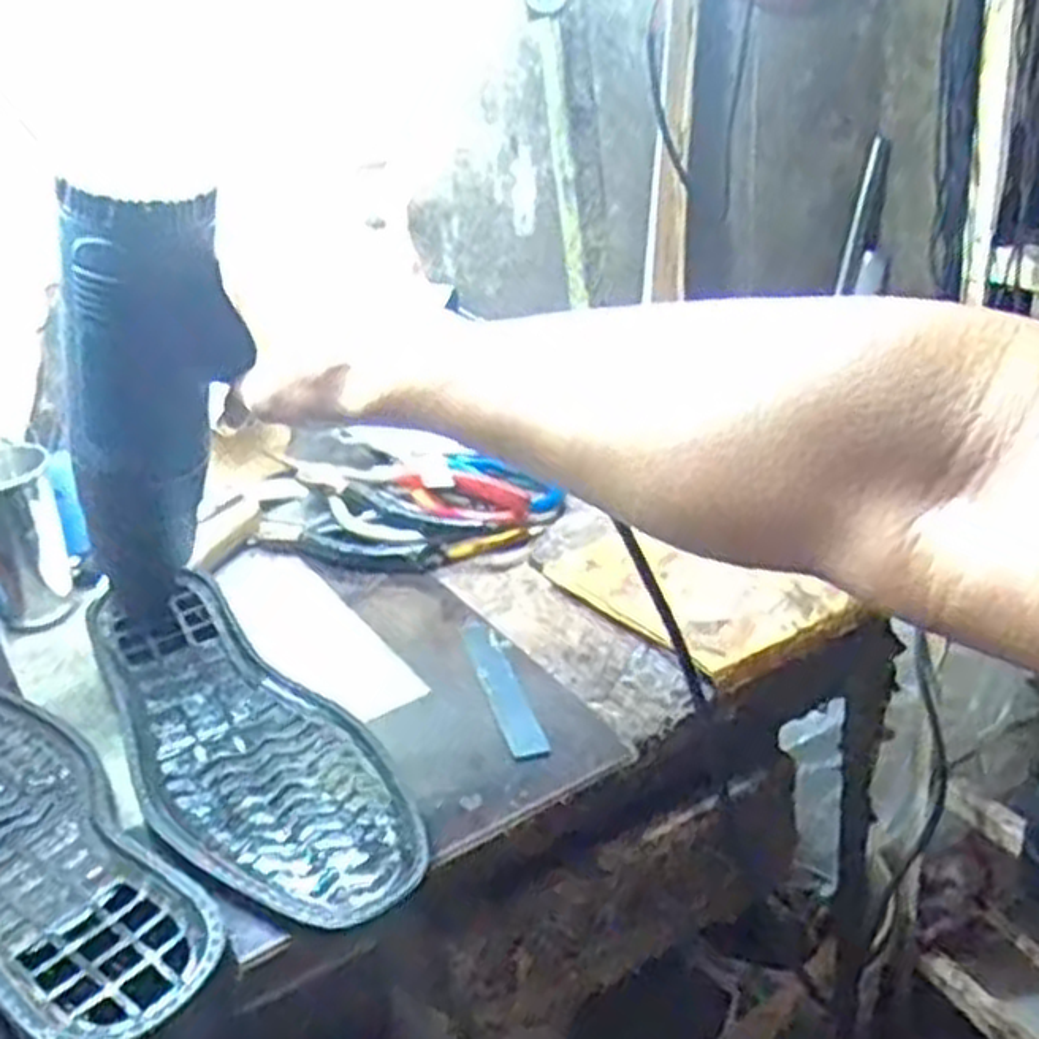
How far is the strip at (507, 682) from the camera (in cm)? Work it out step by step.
Edges: (469, 620), (535, 758)
True span ≈ 8.2 cm
Span in the image = √((535 - 469)² + (758 - 620)²) = 153 px
Focal length ≈ 1100 px
Distance from the camera = focal length × true span / span in the image = 1100 × 8.2 / 153 = 59.0 cm
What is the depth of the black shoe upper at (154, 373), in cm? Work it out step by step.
Edges: (132, 200), (151, 620)
True span ≈ 21.1 cm
Span in the image = √((151 - 132)² + (620 - 200)²) = 420 px
Distance from the camera = focal length × true span / span in the image = 1100 × 21.1 / 420 = 55.3 cm
